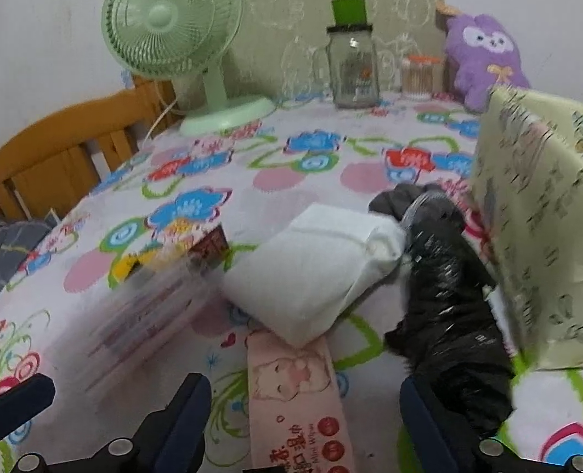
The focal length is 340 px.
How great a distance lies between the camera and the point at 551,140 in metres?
0.11

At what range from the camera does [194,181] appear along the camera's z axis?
0.36 meters

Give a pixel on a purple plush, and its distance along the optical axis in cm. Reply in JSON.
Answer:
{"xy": [486, 53], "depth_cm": 42.2}

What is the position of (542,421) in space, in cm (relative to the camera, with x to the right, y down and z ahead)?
(11.2, 7.6, 10.1)

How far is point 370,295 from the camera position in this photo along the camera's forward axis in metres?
0.18

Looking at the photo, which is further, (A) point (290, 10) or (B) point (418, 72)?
(A) point (290, 10)

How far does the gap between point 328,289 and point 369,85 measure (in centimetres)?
42.7

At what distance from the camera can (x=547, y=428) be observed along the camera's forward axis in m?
0.10

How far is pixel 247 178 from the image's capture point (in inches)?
13.41

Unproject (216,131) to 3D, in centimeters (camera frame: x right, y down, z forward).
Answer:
(-11.9, -17.2, 51.9)

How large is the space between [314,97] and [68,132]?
2.031ft

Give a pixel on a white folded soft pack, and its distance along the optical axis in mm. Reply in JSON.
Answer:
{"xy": [324, 267], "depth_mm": 166}

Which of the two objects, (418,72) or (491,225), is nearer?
(491,225)

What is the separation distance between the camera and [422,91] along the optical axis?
52.2 centimetres

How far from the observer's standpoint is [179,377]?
0.16 metres

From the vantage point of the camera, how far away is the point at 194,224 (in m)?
0.23

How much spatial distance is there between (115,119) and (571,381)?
2.821ft

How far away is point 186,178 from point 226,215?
0.12m

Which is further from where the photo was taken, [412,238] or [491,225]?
[491,225]
